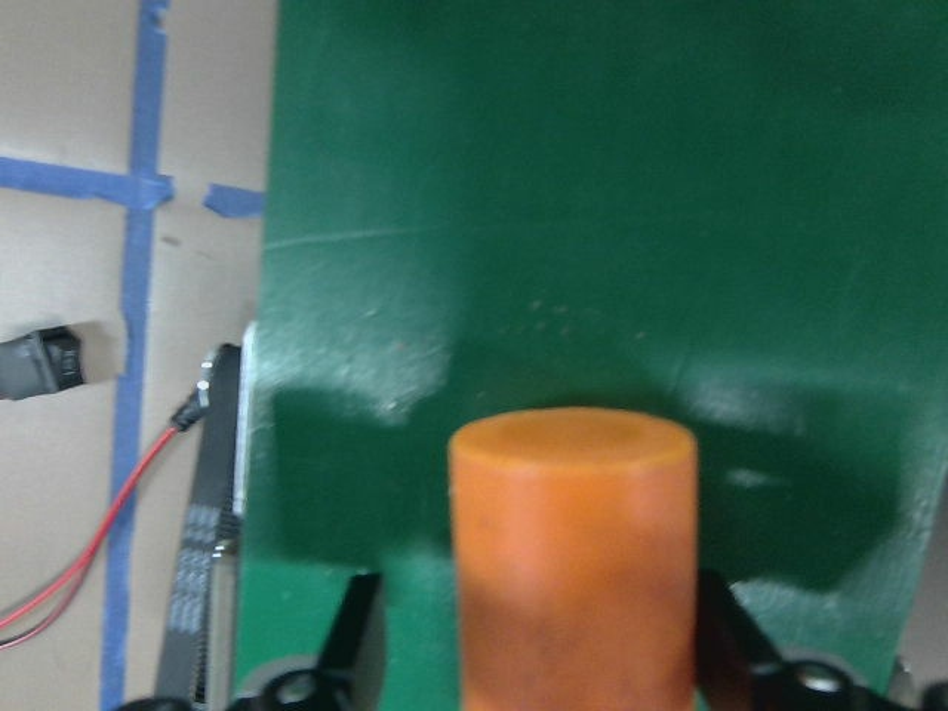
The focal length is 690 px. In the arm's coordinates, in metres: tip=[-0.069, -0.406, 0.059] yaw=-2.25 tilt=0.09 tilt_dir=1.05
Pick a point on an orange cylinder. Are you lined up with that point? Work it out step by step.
Orange cylinder: pixel (573, 499)
Spot straight below the gripper: (531, 604)
Offset right in the image: about 0.008 m
Offset up in the image: about 0.039 m
Image right, in the arm's axes = (cos(yaw), sin(yaw)) = (cos(-2.25), sin(-2.25)) = (-0.628, -0.778)
Image up, in the arm's axes = (-sin(yaw), cos(yaw)) = (0.778, -0.628)
Move = offset right * image right + offset up * image up = 0.008 * (-0.628, -0.778) + 0.039 * (0.778, -0.628) = (0.025, -0.031) m
Target = tip + move = (-0.069, -0.406) + (0.025, -0.031) = (-0.044, -0.437) m
Distance to move = sqrt(0.025^2 + (-0.031)^2) = 0.040 m
Lined up (within 0.02 m)? 0.040 >= 0.02, so no
